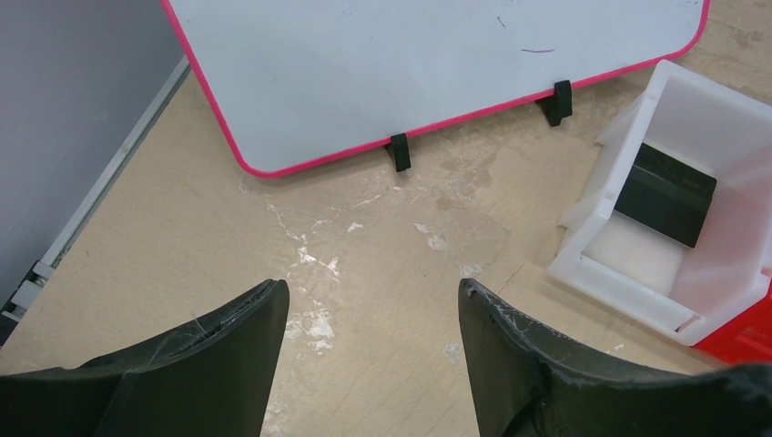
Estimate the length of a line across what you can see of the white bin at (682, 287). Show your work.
True size ≈ 18.6 cm
Opposite edges: (635, 319), (737, 92)
Apparent size = sqrt((737 - 635)^2 + (319 - 92)^2) = 249 px
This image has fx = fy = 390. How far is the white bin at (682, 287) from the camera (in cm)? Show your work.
Distance from the camera = focal length * true size / apparent size = 390 * 18.6 / 249 = 29.1 cm
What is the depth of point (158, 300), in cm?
32.8
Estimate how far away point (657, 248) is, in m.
0.337
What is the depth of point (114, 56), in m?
0.358
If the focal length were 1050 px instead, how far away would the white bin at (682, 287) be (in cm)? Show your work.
Distance from the camera = focal length * true size / apparent size = 1050 * 18.6 / 249 = 78.4 cm
